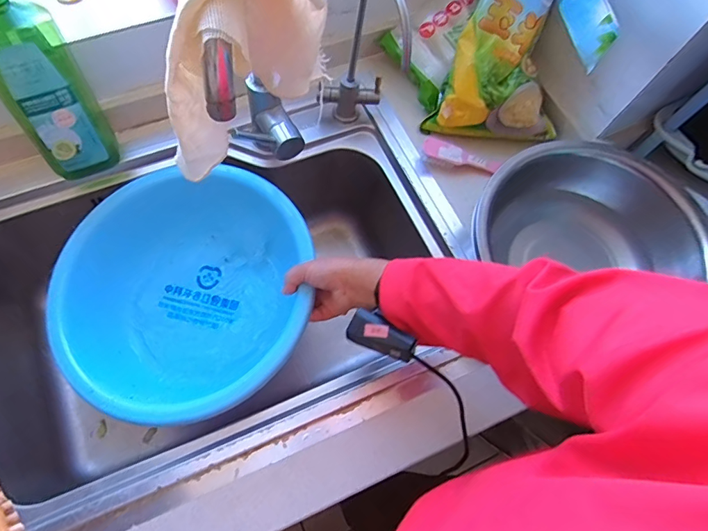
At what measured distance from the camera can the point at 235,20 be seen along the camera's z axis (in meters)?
0.308

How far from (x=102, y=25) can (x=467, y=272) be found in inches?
20.82

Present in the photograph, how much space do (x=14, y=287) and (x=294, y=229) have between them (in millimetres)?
433

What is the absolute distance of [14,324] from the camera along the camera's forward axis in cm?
60.5

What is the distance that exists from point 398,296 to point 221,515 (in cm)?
30.7

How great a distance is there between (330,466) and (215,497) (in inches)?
5.17

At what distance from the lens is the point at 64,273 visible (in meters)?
0.561

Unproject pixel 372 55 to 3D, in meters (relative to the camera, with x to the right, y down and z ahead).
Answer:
(0.027, -0.342, 0.725)

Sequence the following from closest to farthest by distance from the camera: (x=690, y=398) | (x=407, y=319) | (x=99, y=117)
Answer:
(x=690, y=398), (x=407, y=319), (x=99, y=117)

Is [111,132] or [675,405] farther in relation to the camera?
[111,132]

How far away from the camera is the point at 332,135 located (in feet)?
2.237

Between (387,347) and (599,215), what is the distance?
0.372 m

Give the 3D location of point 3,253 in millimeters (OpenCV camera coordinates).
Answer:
(-506, -18, 595)

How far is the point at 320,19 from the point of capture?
395 mm

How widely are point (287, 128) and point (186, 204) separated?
0.198 meters

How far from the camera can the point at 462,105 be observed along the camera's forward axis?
629 millimetres

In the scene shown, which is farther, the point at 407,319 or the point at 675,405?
the point at 407,319

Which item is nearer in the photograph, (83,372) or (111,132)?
(83,372)

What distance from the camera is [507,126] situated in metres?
0.647

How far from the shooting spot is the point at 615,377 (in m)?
0.256

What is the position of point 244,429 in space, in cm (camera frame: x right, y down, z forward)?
(-12.8, 19.1, 50.5)

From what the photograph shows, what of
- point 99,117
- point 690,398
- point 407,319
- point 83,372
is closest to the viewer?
point 690,398

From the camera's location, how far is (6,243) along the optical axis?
1.960 ft
